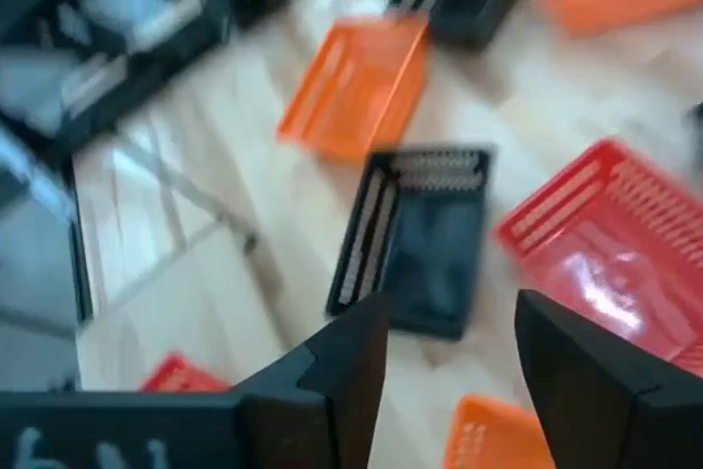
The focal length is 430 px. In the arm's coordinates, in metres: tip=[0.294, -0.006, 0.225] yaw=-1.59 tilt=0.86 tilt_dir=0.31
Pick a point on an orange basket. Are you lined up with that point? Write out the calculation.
Orange basket: pixel (349, 111)
Spot straight below the gripper: (544, 391)
Offset right in the picture ≈ -0.175 m
Offset up in the picture ≈ 0.303 m
Picture right, in the arm's axes = (cos(yaw), sin(yaw)) = (cos(-1.59), sin(-1.59)) = (-0.019, -1.000)
Picture up, in the arm's axes = (-sin(yaw), cos(yaw)) = (1.000, -0.019)
Move = offset right * picture right + offset up * picture up = -0.175 * (-0.019, -1.000) + 0.303 * (1.000, -0.019) = (0.306, 0.169) m
Target = tip + move = (0.294, -0.006) + (0.306, 0.169) = (0.600, 0.163) m
Length of the move = sqrt(0.306^2 + 0.169^2) = 0.350 m
Lined up (within 0.02 m)? 0.350 >= 0.02, so no
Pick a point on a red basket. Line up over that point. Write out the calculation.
Red basket: pixel (621, 248)
Spot straight below the gripper: (544, 391)
Offset right in the picture ≈ 0.071 m
Offset up in the picture ≈ 0.102 m
Picture right, in the arm's axes = (cos(yaw), sin(yaw)) = (cos(-1.59), sin(-1.59)) = (-0.019, -1.000)
Picture up, in the arm's axes = (-sin(yaw), cos(yaw)) = (1.000, -0.019)
Move = offset right * picture right + offset up * picture up = 0.071 * (-0.019, -1.000) + 0.102 * (1.000, -0.019) = (0.101, -0.073) m
Target = tip + move = (0.294, -0.006) + (0.101, -0.073) = (0.395, -0.079) m
Length of the move = sqrt(0.101^2 + (-0.073)^2) = 0.125 m
Lined up before the move (within 0.02 m)? 0.125 >= 0.02, so no
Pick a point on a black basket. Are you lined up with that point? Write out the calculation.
Black basket: pixel (415, 226)
Spot straight below the gripper: (544, 391)
Offset right in the picture ≈ -0.098 m
Offset up in the picture ≈ 0.148 m
Picture right, in the arm's axes = (cos(yaw), sin(yaw)) = (cos(-1.59), sin(-1.59)) = (-0.019, -1.000)
Picture up, in the arm's axes = (-sin(yaw), cos(yaw)) = (1.000, -0.019)
Move = offset right * picture right + offset up * picture up = -0.098 * (-0.019, -1.000) + 0.148 * (1.000, -0.019) = (0.150, 0.095) m
Target = tip + move = (0.294, -0.006) + (0.150, 0.095) = (0.444, 0.089) m
Length of the move = sqrt(0.150^2 + 0.095^2) = 0.178 m
Lined up (within 0.02 m)? 0.178 >= 0.02, so no
